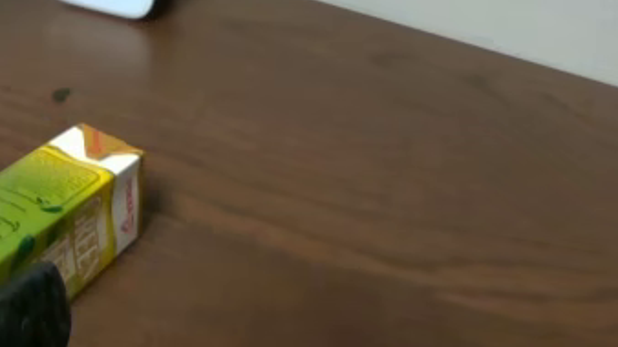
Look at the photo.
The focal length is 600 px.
### Would a rule saying the gripper must be to the left of the green packet @ (55, 212), in the camera's view, be satisfied?
A) yes
B) no
B

### Suppose a camera move to centre the green packet @ (55, 212) is too large. Which side of centre will the green packet @ (55, 212) end up on, right or left?
A) left
B) right
B

